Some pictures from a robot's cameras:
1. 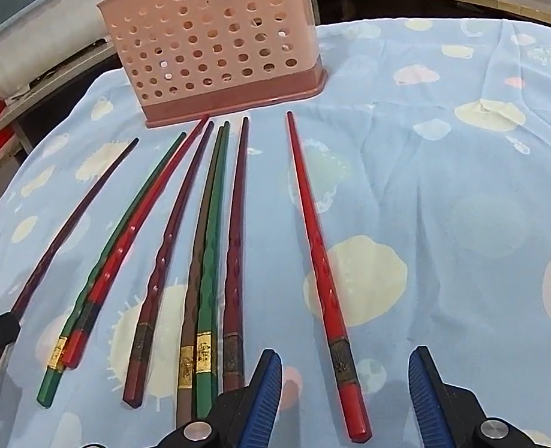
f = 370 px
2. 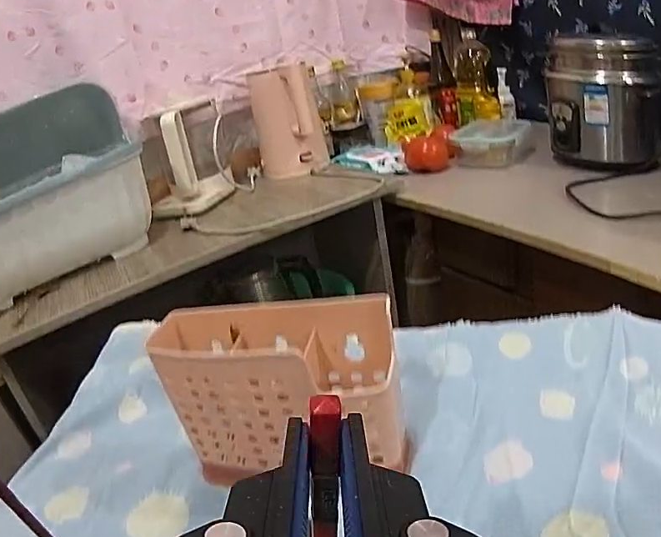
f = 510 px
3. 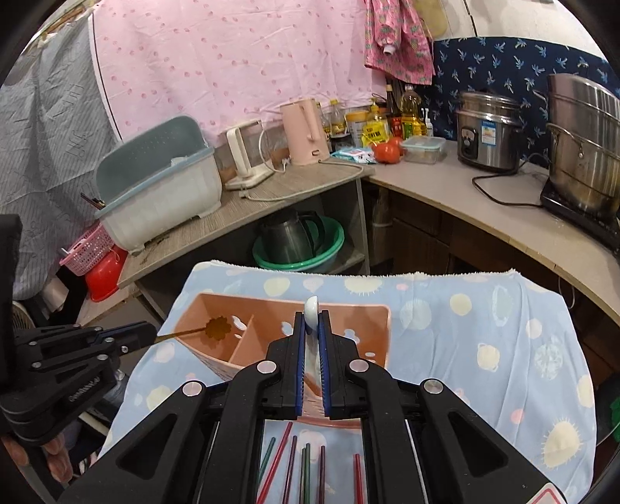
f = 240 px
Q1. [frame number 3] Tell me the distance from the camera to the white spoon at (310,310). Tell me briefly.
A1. Looks like 120 mm.

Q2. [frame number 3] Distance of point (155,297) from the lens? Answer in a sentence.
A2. I'd say 609 mm.

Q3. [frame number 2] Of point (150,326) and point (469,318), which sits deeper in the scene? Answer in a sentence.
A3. Point (469,318) is farther.

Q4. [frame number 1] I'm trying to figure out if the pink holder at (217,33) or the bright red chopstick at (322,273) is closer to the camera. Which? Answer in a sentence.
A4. The nearer one is the bright red chopstick.

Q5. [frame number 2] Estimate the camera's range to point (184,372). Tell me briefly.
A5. Close to 375 mm.

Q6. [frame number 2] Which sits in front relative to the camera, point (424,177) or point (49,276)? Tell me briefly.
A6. Should be point (49,276).

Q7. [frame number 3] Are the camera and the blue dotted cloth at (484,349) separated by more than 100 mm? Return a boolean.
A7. True

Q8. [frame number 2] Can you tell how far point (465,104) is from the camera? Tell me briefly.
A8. Roughly 1171 mm.

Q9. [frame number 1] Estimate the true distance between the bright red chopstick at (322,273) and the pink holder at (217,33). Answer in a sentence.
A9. I'd say 231 mm.

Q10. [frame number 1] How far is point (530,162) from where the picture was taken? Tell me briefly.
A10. Estimated at 176 mm.

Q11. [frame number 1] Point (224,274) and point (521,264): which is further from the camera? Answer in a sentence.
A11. The farther one is point (224,274).

